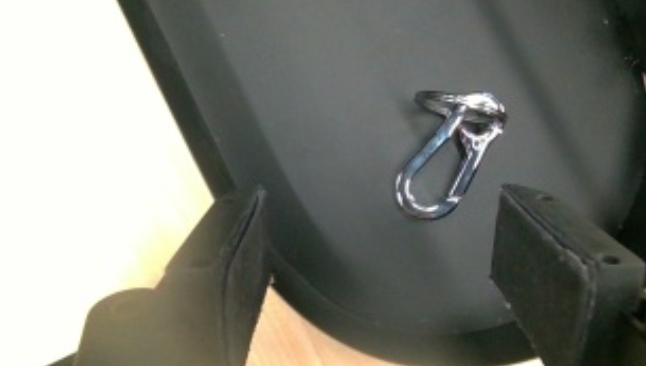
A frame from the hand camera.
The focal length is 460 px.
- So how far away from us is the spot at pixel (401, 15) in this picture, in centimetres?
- The camera is 16.5 centimetres from the spot at pixel (401, 15).
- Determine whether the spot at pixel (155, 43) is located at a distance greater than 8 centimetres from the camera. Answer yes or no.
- Yes
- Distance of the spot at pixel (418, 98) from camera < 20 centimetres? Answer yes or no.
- Yes
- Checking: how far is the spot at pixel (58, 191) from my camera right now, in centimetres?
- I'd say 16.9 centimetres.
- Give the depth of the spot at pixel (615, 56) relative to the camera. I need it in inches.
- Around 6.3 inches.
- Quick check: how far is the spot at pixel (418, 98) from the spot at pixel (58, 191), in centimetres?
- Looks like 13.4 centimetres.
